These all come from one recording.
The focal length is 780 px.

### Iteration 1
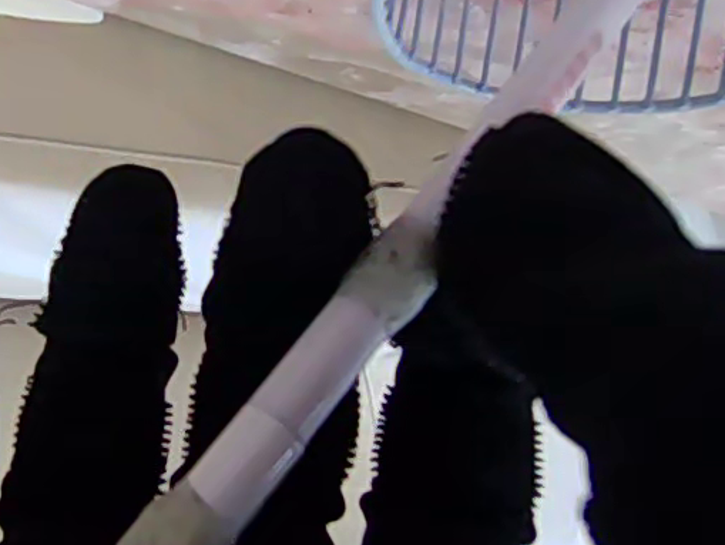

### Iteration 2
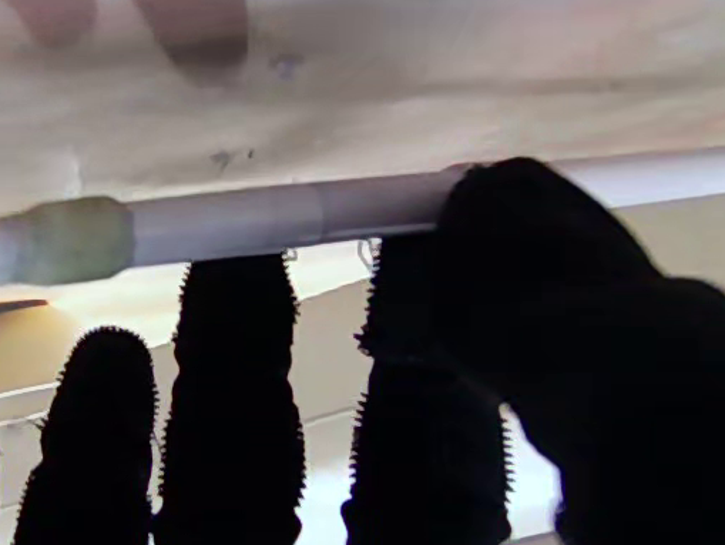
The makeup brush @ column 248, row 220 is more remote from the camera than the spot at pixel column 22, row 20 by 3.5 cm.
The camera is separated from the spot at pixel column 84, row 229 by 9.8 cm.
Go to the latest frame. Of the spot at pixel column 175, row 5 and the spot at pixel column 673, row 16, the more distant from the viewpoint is the spot at pixel column 673, row 16.
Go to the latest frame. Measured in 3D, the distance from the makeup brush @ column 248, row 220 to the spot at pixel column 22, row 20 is 4.2 cm.
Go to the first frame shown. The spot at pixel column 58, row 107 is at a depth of 38.0 cm.
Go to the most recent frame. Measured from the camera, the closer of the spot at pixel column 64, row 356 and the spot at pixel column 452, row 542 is the spot at pixel column 452, row 542.
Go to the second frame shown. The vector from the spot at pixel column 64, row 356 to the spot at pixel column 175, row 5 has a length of 38.1 cm.
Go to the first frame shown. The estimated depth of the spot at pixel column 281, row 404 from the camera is 9.4 cm.
